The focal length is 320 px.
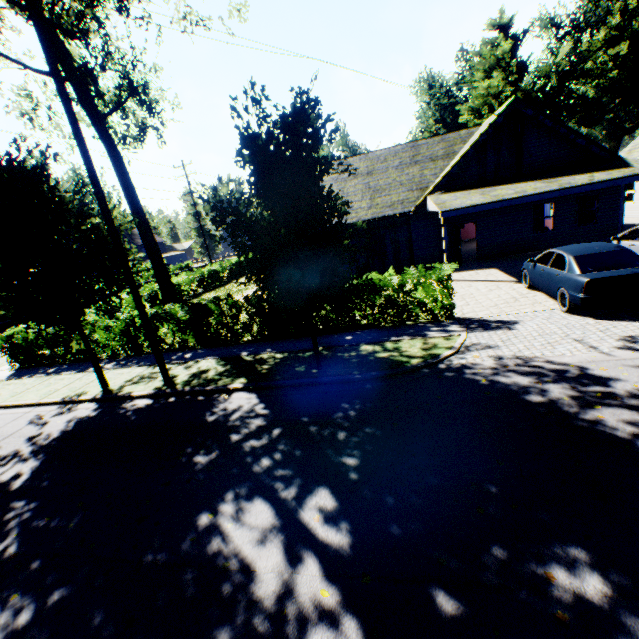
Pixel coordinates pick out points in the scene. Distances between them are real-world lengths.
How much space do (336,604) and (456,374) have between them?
16.5 feet

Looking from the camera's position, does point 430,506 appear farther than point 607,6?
No

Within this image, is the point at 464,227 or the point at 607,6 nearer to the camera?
the point at 464,227

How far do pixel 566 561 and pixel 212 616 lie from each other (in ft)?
12.2

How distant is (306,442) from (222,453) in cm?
162

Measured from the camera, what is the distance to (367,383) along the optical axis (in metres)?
7.48

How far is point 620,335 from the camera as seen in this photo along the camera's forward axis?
23.8 feet

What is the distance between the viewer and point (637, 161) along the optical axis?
46.4ft

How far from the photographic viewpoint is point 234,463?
5.68 metres

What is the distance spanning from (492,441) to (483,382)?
1.82m

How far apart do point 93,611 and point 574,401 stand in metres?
7.48

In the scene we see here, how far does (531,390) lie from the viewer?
6.02 meters

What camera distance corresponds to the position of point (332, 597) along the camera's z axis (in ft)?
11.0

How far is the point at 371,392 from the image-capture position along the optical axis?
7.07 m

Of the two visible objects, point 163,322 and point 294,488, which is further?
point 163,322

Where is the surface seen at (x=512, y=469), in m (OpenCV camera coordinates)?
(2.68, 2.08, 4.43)

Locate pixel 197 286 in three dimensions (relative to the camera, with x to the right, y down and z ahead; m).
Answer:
(-10.74, -2.94, 28.05)

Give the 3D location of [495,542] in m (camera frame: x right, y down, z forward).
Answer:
(1.96, 2.48, 3.56)

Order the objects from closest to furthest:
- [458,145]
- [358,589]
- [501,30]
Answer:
[358,589]
[458,145]
[501,30]

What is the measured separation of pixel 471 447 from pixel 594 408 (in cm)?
224

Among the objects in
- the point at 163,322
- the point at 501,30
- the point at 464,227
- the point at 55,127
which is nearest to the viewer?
the point at 163,322

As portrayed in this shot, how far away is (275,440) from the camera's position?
6090mm

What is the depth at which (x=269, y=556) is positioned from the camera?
3.91 m
